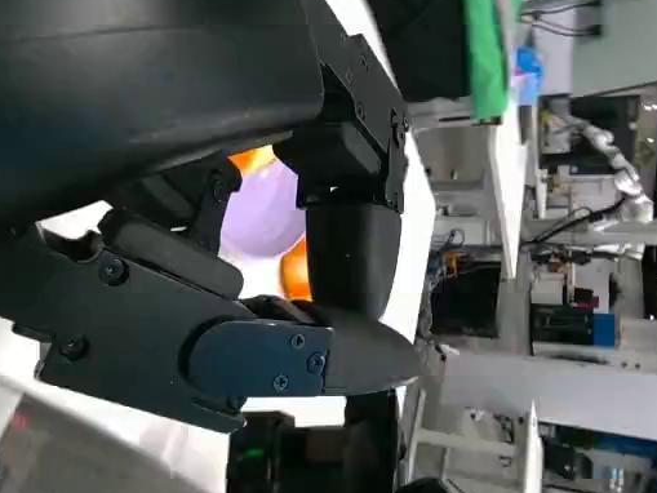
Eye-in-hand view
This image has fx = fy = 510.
Which is at less depth: the point at column 416, row 120 or the point at column 607, row 418?
The point at column 416, row 120
The point at column 576, row 472: less than 2.9 m from camera?
No
Given 7 m, is the point at column 648, row 320 nearer the camera than that?
Yes
I need to know which of the point at column 606, row 297 and the point at column 483, row 298 is farther from the camera.
The point at column 606, row 297
The point at column 607, row 418 from the point at column 416, row 120, distance (m)?
2.33 m
